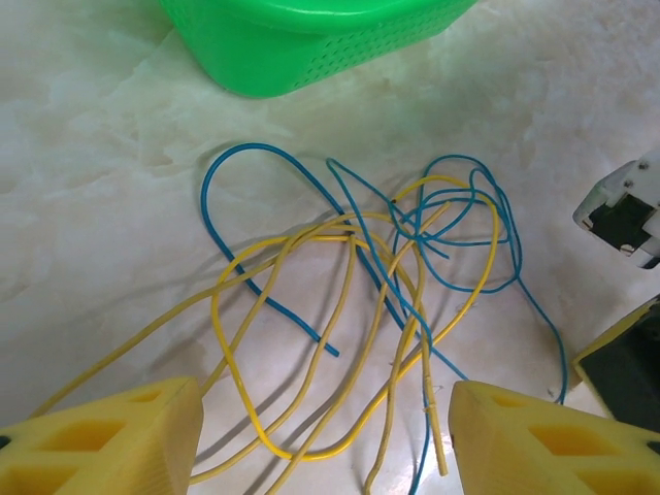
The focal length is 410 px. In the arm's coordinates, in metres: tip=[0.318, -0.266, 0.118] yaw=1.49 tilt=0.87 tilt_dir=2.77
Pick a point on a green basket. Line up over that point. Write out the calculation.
Green basket: at (262, 48)
Spot straight below the gripper: (255, 402)
Error right in the picture ≈ -0.016 m
Error up in the picture ≈ 0.146 m
Picture right, in the arm's axes = (cos(yaw), sin(yaw)) = (cos(1.49), sin(1.49)) = (0.081, 0.997)
Picture up, in the arm's axes = (-sin(yaw), cos(yaw)) = (-0.997, 0.081)
Move = error right * picture right + error up * picture up = -0.016 * (0.081, 0.997) + 0.146 * (-0.997, 0.081) = (-0.147, -0.004) m
New position = tip + move = (0.318, -0.266) + (-0.147, -0.004) = (0.171, -0.270) m
Distance to move = sqrt((-0.147)^2 + (-0.004)^2) = 0.147 m
Lined up already (within 0.02 m)? 0.147 >= 0.02, so no
